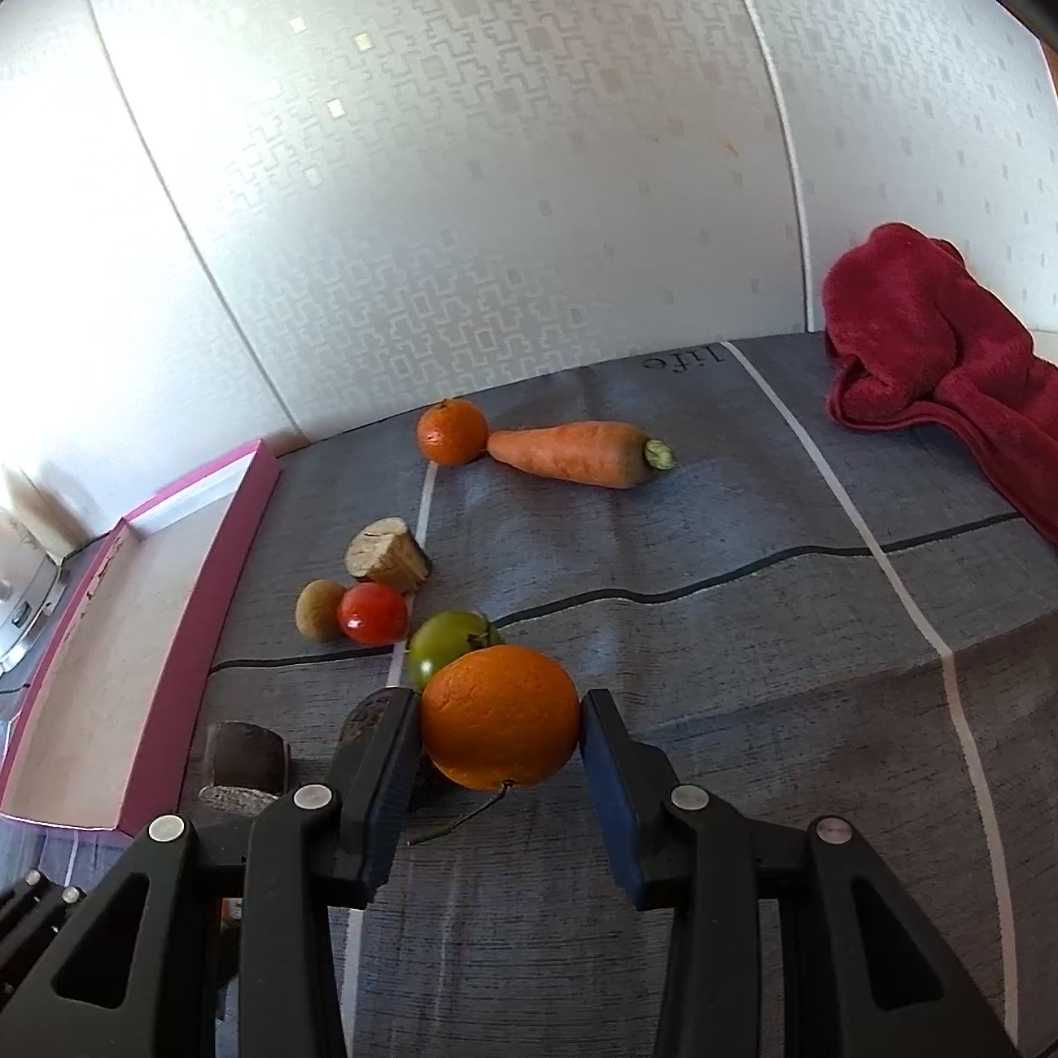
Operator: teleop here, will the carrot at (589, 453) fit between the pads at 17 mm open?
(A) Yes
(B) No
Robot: (B) No
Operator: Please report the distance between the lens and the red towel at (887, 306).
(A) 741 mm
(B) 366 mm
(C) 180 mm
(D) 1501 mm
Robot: (C) 180 mm
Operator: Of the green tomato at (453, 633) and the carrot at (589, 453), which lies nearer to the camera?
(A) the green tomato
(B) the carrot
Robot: (A) the green tomato
